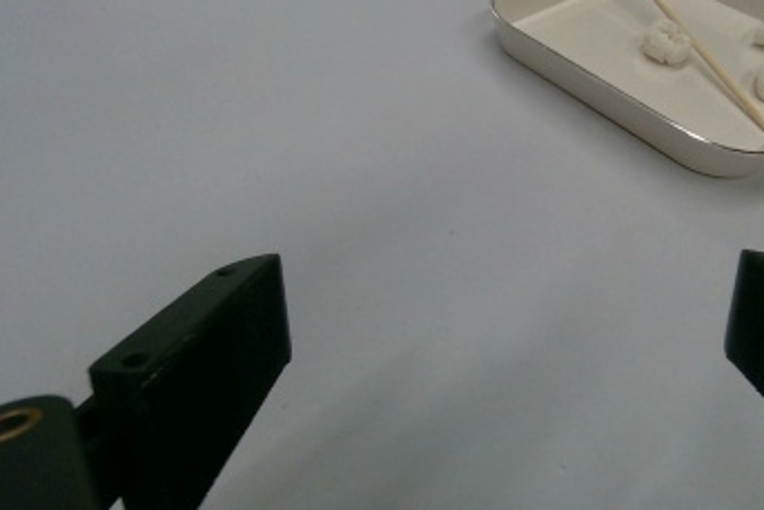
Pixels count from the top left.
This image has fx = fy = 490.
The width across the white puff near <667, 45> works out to 0.021 meters.
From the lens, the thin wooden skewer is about 0.225 meters away.
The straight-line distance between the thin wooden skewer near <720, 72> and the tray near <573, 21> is 0.077 meters.
